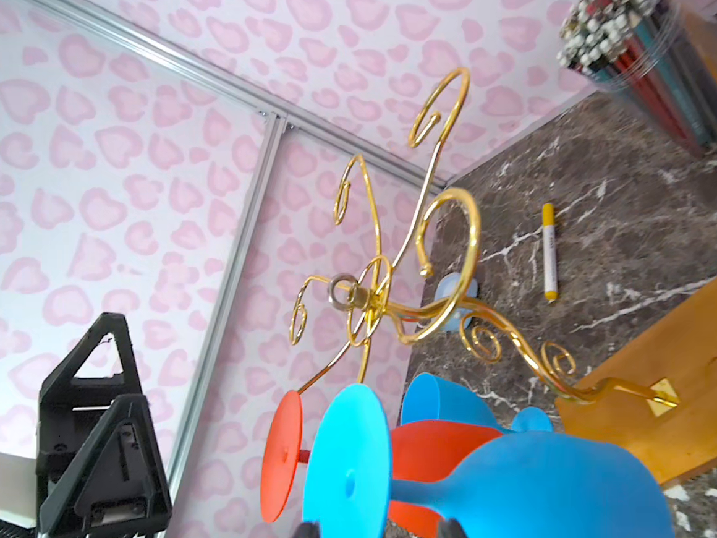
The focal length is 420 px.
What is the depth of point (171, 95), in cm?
80.1
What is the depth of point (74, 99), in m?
0.739
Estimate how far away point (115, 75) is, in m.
0.768
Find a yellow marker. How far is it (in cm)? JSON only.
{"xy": [549, 209], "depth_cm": 59.1}
